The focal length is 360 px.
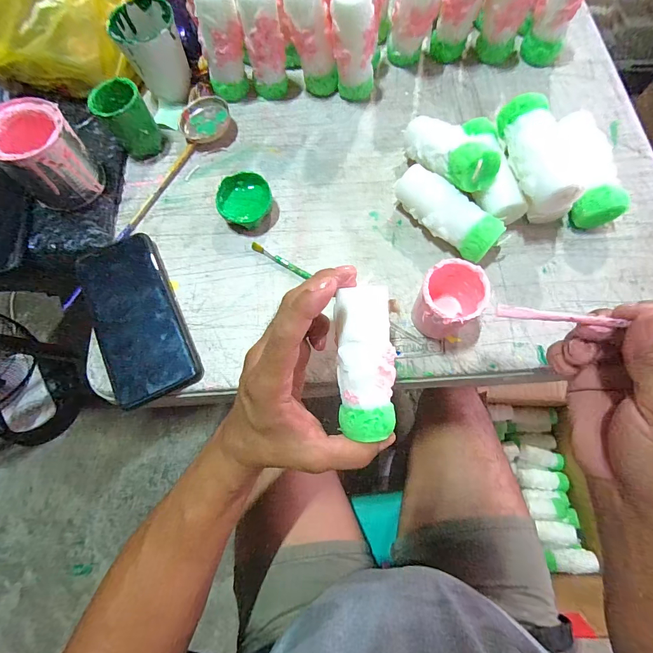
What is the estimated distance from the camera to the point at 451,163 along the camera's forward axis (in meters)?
0.321

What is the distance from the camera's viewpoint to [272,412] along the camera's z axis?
0.240 m

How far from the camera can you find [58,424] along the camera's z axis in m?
1.048

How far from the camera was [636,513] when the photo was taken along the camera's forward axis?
231mm

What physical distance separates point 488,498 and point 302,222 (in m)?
0.432

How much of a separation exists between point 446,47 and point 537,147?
0.212 metres

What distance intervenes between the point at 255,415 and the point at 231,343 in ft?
0.347

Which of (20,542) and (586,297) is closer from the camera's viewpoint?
(586,297)

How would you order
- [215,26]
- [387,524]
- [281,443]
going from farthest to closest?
[387,524] > [215,26] > [281,443]

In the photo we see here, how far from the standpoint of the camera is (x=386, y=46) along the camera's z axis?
43.9 cm

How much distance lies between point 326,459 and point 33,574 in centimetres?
121.6

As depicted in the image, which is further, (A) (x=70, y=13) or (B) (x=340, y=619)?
(A) (x=70, y=13)

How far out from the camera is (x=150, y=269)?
351 mm

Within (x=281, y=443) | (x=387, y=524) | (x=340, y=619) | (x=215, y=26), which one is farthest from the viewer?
(x=387, y=524)

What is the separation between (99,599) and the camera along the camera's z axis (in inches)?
11.65

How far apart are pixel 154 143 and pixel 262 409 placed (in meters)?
0.336

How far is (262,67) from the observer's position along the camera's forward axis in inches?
15.44

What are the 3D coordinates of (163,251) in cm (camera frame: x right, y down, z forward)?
(-16.7, -7.6, 36.6)

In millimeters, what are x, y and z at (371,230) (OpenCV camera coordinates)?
(46, -98, 365)

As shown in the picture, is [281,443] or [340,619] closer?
[281,443]

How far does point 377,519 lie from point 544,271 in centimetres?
44.9

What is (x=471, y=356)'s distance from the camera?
1.057 feet

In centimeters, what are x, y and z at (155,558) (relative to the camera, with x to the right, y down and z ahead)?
(-13.8, 18.7, 28.8)
